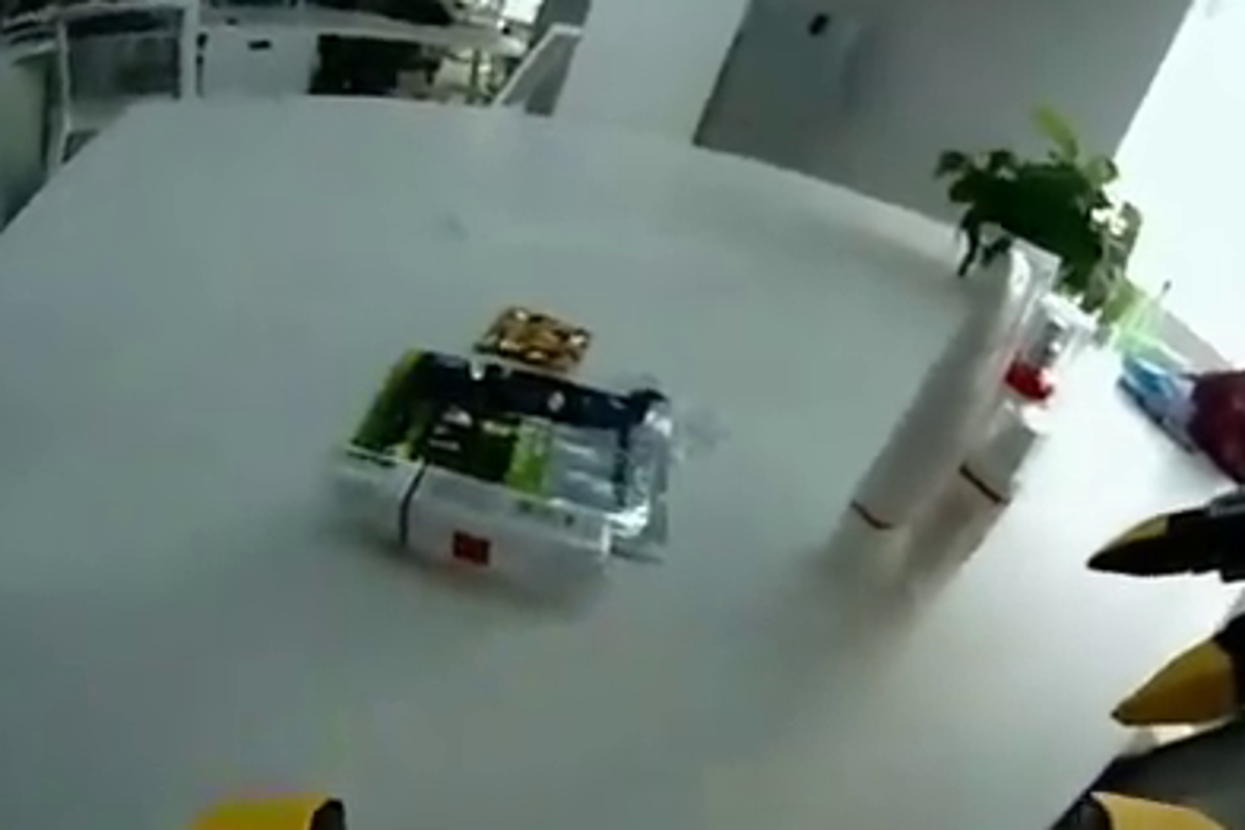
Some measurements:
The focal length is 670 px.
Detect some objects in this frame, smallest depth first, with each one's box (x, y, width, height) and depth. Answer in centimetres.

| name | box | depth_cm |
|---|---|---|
| white cylindrical bottle | [849, 244, 209, 288] | 28.5 |
| white cylindrical bottle | [903, 393, 139, 187] | 30.7 |
| clear plastic box | [336, 352, 336, 237] | 31.2 |
| green potted plant | [938, 108, 202, 218] | 87.5 |
| white chair | [491, 22, 92, 92] | 166.9 |

